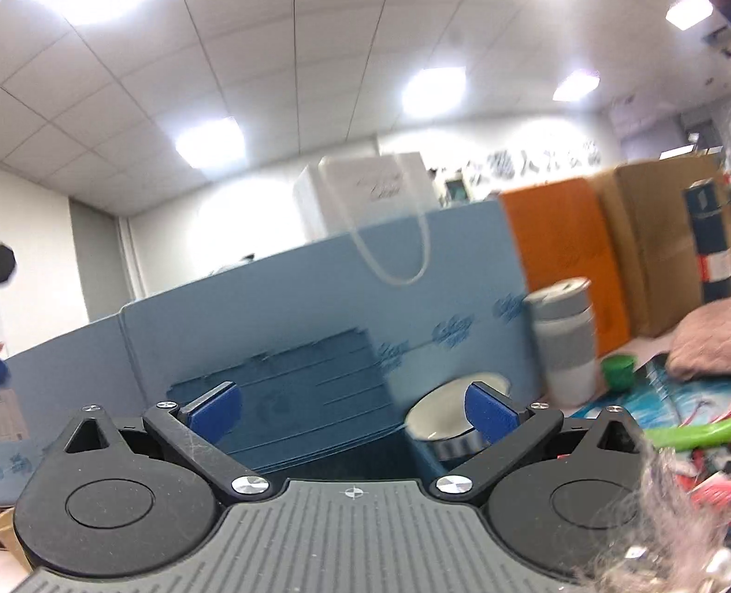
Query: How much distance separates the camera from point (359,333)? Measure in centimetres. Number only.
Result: 31.7
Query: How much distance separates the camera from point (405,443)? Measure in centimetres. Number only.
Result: 27.7
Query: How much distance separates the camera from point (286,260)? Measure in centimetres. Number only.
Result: 33.9
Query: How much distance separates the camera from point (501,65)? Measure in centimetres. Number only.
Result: 275.2
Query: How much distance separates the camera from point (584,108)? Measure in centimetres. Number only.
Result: 411.0
